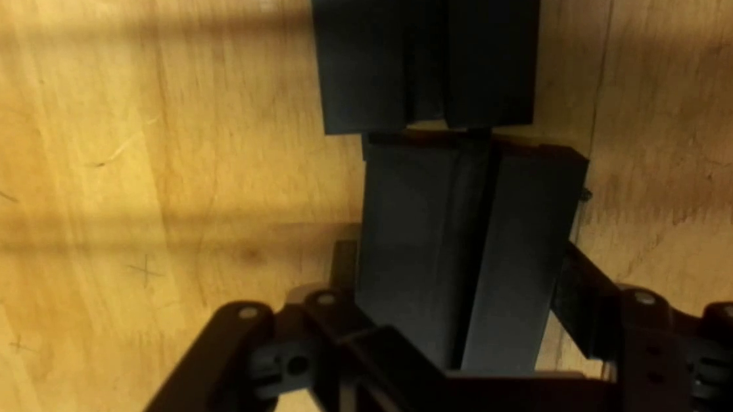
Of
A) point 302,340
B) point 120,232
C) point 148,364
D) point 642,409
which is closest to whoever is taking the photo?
point 642,409

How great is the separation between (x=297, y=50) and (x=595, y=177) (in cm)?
10.9

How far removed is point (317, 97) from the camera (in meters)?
0.162

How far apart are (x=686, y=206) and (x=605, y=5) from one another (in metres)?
0.075

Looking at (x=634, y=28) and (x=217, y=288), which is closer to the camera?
(x=634, y=28)

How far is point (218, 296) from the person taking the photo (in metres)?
0.196

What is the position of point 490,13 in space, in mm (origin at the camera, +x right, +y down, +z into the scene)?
(31, -48, 120)

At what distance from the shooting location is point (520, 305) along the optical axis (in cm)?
14.6

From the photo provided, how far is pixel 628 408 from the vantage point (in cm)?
7.7

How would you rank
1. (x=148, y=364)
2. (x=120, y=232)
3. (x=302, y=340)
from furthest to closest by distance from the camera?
(x=148, y=364) > (x=120, y=232) > (x=302, y=340)

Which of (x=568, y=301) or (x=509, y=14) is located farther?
(x=568, y=301)

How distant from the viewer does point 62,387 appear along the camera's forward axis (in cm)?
22.1

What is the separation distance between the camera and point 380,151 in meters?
0.128

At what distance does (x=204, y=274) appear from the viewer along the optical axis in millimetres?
193

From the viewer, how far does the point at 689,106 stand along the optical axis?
15.4 centimetres

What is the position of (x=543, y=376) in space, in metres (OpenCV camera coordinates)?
(0.035, 0.034, 0.097)

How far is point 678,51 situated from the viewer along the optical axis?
14.8cm

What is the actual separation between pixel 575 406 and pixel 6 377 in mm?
246

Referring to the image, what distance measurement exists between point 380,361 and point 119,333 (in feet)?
0.530

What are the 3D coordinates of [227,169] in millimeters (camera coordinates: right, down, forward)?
(-51, -13, 175)

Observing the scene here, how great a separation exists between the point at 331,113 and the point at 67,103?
10.3 centimetres

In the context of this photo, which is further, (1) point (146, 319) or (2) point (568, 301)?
(1) point (146, 319)

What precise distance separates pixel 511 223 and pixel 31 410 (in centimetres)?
23.8
